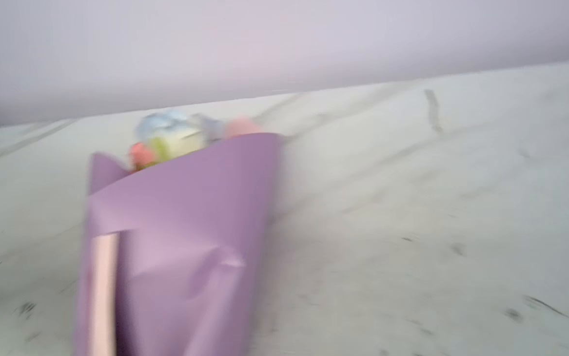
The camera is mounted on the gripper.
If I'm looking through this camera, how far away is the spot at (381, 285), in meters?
Around 0.284 meters
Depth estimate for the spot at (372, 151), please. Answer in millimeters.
Around 378 millimeters
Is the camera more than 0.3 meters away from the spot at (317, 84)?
Yes
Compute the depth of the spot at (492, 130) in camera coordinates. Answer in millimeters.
Around 374 millimeters
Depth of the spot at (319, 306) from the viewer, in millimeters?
Around 277 millimeters
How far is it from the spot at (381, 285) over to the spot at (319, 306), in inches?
Around 2.1 inches
